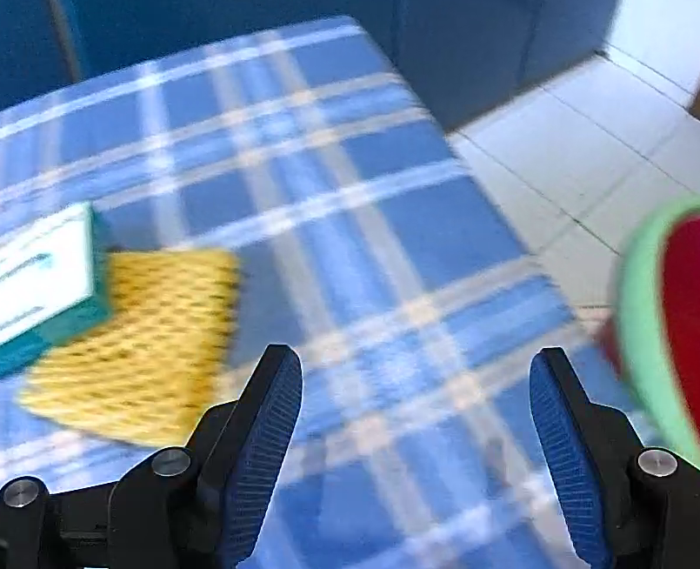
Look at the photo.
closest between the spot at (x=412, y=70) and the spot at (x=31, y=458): the spot at (x=31, y=458)
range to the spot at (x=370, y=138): 0.276 m
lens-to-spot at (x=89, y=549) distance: 0.073 m
